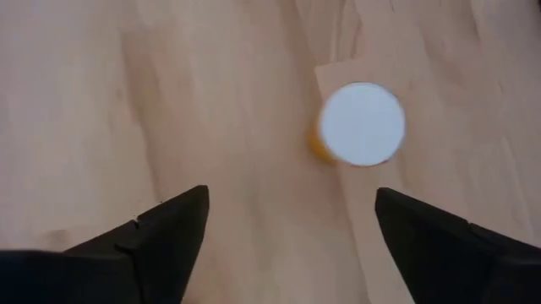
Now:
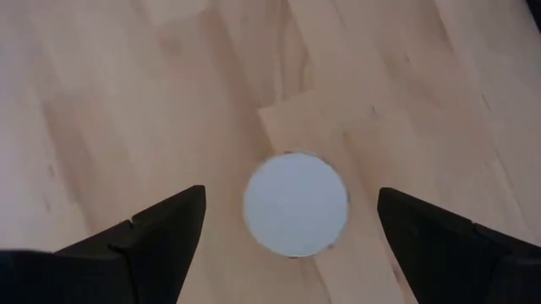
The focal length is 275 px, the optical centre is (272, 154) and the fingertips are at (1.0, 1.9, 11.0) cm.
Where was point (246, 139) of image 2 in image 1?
[301, 91]
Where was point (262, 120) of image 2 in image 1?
[317, 76]
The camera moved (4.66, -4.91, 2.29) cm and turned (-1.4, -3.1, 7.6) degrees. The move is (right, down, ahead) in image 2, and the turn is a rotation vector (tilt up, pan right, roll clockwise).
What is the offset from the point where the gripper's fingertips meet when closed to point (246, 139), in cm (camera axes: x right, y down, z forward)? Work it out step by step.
Match in image 1: (301, 91)
Lens distortion: small
Corrected for the turn = (301, 91) rotated by (1.4, 3.1, -7.6) degrees = (307, 79)
Parallax in x = 307 - 246 = 61 px
Pixels from centre = 307 - 272 = 35 px
Depth = (focal length * move right - pixels from centre * move ahead) / parallax = (275 * 4.66 - 35 * 2.29) / 61 = (1281.5 - 80.15) / 61 = 1201.35 / 61 = 19.7 cm
Right of the camera = (x - centre x) * depth / focal length = (246 - 272) * 19.7 / 275 = -1.9 cm
Down from the camera = (y - centre y) * depth / focal length = (139 - 154) * 19.7 / 275 = -1.1 cm
Offset = (right, down, depth) - fingertips = (-1.9, -1.1, 19.7) - (1.0, 1.9, 11.0) = (-2.9, -3.0, 8.7) cm
Between the fingers? no
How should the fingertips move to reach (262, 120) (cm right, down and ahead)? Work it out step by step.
Match in image 1: (317, 76)
Lens distortion: small
Corrected for the turn = (317, 76) rotated by (1.4, 3.1, -7.6) degrees = (321, 62)
Parallax in x = 321 - 262 = 59 px
Pixels from centre = 321 - 272 = 49 px
Depth = (focal length * move right - pixels from centre * move ahead) / parallax = (275 * 4.66 - 49 * 2.29) / 59 = (1281.5 - 112.21) / 59 = 1169.29 / 59 = 19.8 cm
Right of the camera = (x - centre x) * depth / focal length = (262 - 272) * 19.8 / 275 = -0.7 cm
Down from the camera = (y - centre y) * depth / focal length = (120 - 154) * 19.8 / 275 = -2.4 cm
Offset = (right, down, depth) - fingertips = (-0.7, -2.4, 19.8) - (1.0, 1.9, 11.0) = (-1.7, -4.3, 8.8) cm
Between the fingers? no
